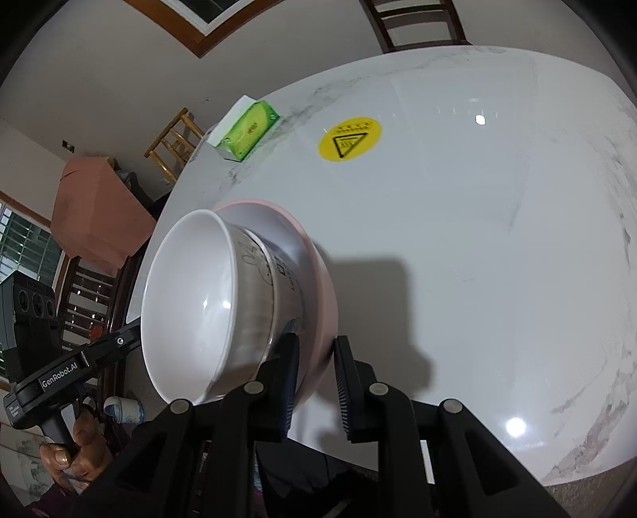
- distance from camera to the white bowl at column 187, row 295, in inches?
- 6.5 in.
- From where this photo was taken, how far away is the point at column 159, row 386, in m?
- 0.125 m.
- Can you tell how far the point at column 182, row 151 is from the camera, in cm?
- 131.4 cm.
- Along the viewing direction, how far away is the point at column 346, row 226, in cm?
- 26.0 cm.
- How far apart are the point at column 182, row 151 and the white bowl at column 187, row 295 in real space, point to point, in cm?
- 163.6 cm.
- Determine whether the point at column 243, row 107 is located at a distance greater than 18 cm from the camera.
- Yes.
